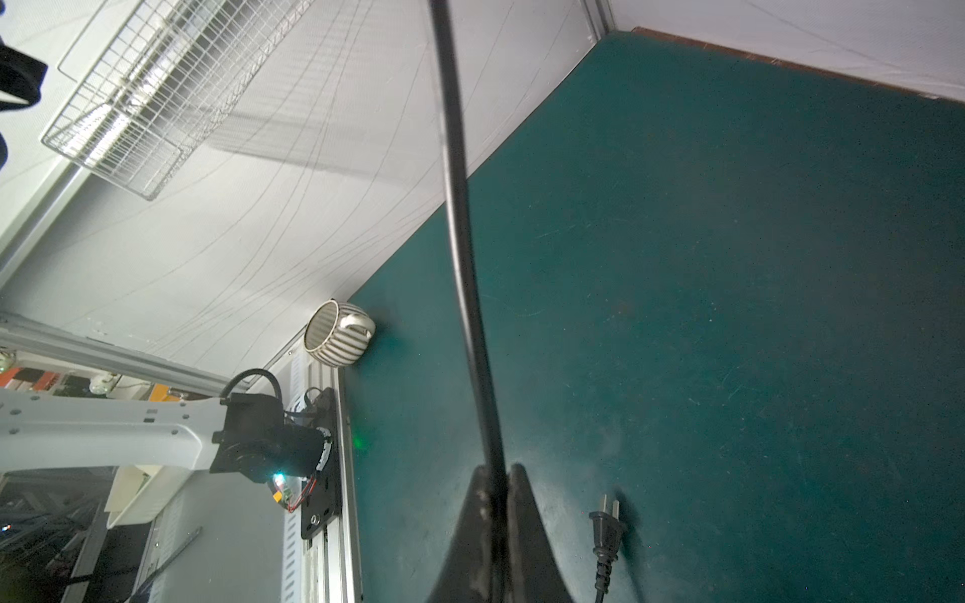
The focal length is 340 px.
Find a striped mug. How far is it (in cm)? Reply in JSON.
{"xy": [340, 329], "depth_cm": 54.4}
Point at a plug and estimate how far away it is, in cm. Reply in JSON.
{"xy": [608, 526], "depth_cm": 28.2}
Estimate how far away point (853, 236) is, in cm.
28.6
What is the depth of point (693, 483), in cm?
26.9
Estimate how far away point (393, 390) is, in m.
0.51
